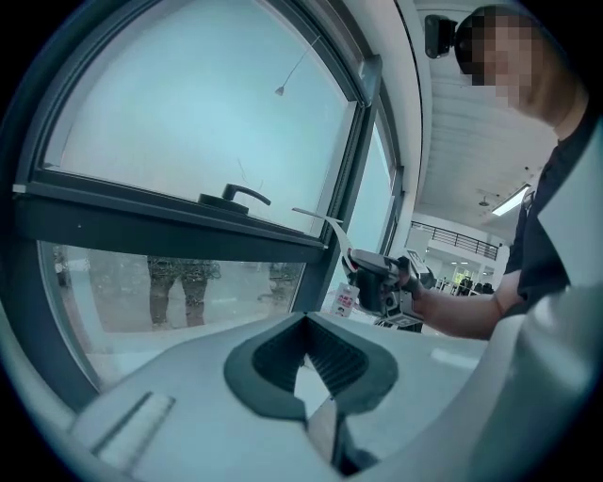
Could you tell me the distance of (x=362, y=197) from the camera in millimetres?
955

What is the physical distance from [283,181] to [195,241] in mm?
306

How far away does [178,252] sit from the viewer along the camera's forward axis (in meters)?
0.209

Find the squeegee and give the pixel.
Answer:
(320, 217)

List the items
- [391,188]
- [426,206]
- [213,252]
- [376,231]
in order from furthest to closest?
[426,206]
[391,188]
[376,231]
[213,252]

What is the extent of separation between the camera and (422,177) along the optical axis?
77.42 inches

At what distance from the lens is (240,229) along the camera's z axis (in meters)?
0.289

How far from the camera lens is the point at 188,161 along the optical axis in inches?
8.71

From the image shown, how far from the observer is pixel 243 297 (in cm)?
45.6

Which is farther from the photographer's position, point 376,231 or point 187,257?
point 376,231

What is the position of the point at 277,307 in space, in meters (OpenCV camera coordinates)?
(-0.116, 0.303, 0.616)

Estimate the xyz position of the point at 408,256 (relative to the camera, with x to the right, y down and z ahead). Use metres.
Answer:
(0.207, 0.028, 0.239)

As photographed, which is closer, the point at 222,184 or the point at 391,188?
the point at 222,184

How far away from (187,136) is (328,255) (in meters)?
0.593

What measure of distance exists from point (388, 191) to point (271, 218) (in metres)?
1.911

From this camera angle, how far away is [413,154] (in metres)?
1.470

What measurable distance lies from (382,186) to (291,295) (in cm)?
146.6

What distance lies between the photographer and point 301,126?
1.331 ft
